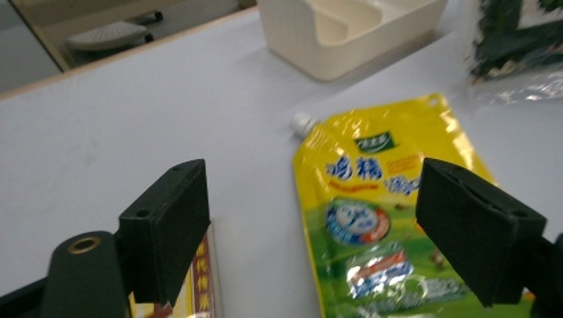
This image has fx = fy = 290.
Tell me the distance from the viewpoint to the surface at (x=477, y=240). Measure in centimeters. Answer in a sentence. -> The estimated depth of the surface at (x=477, y=240) from the camera is 7.2 centimeters.
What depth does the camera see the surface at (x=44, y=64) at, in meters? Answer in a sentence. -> The surface at (x=44, y=64) lies at roughly 1.130 meters from the camera.
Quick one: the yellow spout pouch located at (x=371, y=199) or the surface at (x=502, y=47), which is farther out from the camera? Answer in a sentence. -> When the surface at (x=502, y=47) and the yellow spout pouch located at (x=371, y=199) are compared by camera distance, the farther is the surface at (x=502, y=47).
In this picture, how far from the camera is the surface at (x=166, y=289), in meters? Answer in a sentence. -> The surface at (x=166, y=289) appears at a camera distance of 0.069 meters.
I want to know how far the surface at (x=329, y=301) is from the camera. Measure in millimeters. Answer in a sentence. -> The distance from the camera to the surface at (x=329, y=301) is 155 millimeters.
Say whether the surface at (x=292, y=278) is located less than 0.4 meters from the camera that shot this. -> yes
